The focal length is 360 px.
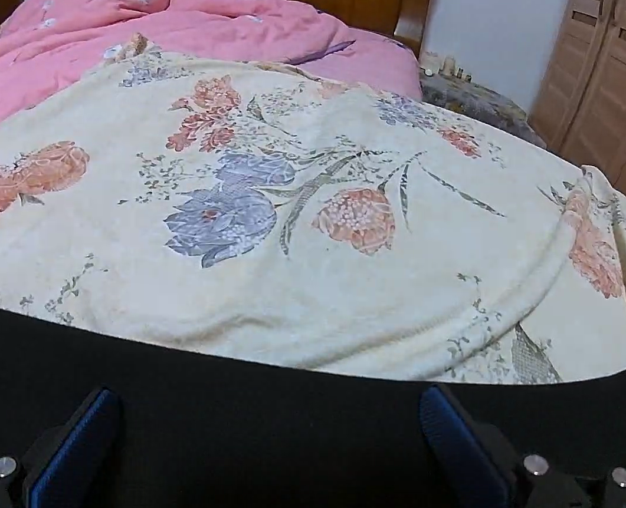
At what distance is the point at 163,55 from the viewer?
0.350 meters

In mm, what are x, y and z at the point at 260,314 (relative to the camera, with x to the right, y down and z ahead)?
(-21, 25, 146)

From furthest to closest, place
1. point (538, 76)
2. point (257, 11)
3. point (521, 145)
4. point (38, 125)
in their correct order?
1. point (538, 76)
2. point (257, 11)
3. point (521, 145)
4. point (38, 125)

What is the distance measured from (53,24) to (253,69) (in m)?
0.785

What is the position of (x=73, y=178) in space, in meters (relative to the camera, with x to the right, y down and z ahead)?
(-0.156, -0.055, 0.201)

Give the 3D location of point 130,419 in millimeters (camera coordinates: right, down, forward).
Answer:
(-54, 49, 91)

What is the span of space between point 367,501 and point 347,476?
1.1cm

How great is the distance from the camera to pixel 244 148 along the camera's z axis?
0.815ft

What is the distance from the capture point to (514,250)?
19.8 centimetres

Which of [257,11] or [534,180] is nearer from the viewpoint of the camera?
[534,180]

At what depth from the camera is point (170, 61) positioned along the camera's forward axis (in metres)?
0.343

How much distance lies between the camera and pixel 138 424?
9.1 cm

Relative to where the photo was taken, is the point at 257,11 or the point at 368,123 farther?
the point at 257,11

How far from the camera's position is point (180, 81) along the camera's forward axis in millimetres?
319

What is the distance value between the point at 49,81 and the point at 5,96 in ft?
0.289

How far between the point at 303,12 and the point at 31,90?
0.878 metres

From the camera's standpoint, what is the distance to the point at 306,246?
0.586ft

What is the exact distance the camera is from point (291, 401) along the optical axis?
0.106 meters

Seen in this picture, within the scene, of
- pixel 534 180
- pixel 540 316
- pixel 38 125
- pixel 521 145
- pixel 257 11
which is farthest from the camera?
pixel 257 11

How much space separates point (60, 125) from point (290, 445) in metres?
0.290

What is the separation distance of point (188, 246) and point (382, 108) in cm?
23.3

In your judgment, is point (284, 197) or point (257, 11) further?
point (257, 11)

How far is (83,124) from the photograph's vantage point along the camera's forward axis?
0.241m
